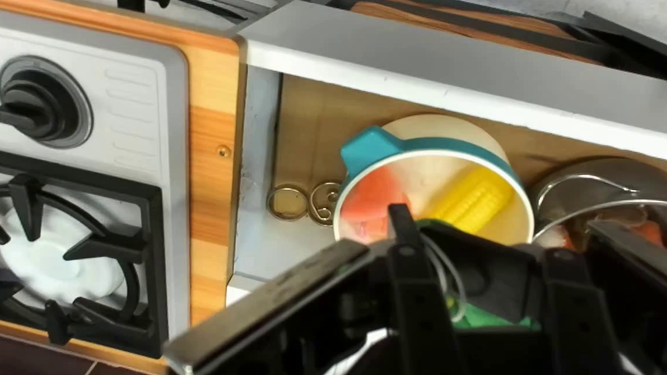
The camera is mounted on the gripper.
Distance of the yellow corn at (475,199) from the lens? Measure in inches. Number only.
11.5
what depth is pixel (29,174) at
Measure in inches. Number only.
9.1
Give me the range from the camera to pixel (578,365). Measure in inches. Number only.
2.9
